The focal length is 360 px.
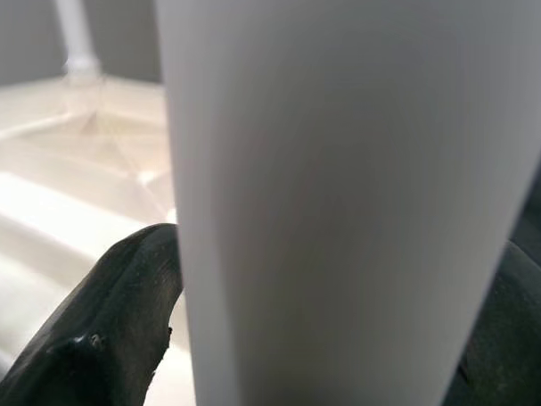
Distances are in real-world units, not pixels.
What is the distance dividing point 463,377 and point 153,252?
68 mm

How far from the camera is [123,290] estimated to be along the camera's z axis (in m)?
0.064

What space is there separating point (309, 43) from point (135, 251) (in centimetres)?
5.1

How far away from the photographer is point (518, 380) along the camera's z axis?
0.202 ft

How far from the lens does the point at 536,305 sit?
0.199 ft

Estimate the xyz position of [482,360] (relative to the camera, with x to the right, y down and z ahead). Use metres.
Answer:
(0.040, 0.030, 0.068)

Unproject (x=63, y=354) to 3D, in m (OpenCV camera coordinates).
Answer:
(-0.032, 0.023, 0.055)

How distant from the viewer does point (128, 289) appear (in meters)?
0.065

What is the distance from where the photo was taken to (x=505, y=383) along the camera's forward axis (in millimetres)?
64

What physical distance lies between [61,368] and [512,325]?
0.075m

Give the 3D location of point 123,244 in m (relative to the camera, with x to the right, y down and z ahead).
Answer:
(-0.031, 0.009, 0.075)

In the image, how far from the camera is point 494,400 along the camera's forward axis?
0.065m

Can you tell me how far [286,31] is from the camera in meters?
0.048

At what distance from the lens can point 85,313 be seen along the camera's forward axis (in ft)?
0.192

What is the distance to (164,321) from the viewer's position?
0.077 metres
